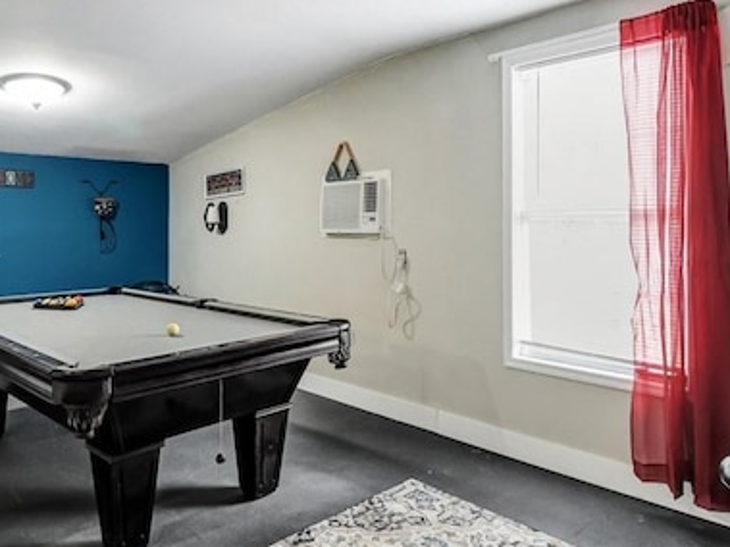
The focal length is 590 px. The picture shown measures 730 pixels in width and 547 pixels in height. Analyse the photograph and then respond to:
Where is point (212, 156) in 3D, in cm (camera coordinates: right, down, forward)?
(-146, -113, 559)

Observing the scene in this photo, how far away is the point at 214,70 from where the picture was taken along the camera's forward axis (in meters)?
3.77

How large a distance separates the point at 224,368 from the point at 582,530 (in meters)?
1.67

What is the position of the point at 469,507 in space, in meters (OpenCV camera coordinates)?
(0.48, 1.07, 2.81)

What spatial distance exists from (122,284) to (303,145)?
2.64 metres

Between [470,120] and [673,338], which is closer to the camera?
[673,338]

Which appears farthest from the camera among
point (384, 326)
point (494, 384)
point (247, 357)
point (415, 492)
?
point (384, 326)

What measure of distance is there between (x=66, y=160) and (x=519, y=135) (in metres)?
4.31

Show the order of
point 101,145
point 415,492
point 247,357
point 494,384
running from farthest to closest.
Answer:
point 101,145
point 494,384
point 415,492
point 247,357

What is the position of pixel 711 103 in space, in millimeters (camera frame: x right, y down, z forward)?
(1510, -747, 2531)

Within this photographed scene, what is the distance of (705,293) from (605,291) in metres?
0.64

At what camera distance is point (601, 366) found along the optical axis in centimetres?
317

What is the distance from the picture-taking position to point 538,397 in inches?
131

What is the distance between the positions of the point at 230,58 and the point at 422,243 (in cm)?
170

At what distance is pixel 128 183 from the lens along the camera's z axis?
19.6 feet

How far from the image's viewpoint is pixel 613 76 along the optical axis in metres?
3.09

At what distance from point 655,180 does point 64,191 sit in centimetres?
505

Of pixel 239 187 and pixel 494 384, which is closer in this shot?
pixel 494 384

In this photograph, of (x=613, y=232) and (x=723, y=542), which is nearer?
(x=723, y=542)

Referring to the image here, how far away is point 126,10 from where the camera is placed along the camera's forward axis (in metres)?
2.85

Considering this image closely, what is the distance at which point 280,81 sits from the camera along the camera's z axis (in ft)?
13.6

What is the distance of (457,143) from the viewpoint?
363 cm

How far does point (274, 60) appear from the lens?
146 inches
